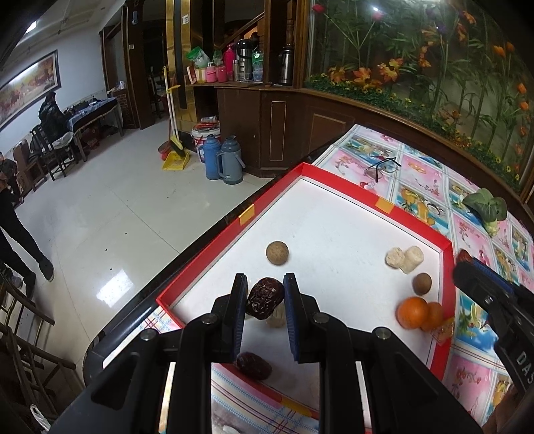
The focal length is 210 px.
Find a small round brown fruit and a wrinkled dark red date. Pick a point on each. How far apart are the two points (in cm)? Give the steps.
Small round brown fruit: pixel (277, 252), depth ~ 18.9 cm
Wrinkled dark red date: pixel (266, 295), depth ~ 11.4 cm
Gap across the image ~ 1.9 cm
Depth gap = 18.9 - 11.4 = 7.5 cm
Total distance = sqrt(gap across the image**2 + depth gap**2) = sqrt(1.9**2 + 7.5**2) = 7.7 cm
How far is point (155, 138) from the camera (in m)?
2.301
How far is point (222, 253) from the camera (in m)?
0.202
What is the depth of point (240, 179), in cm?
158.3
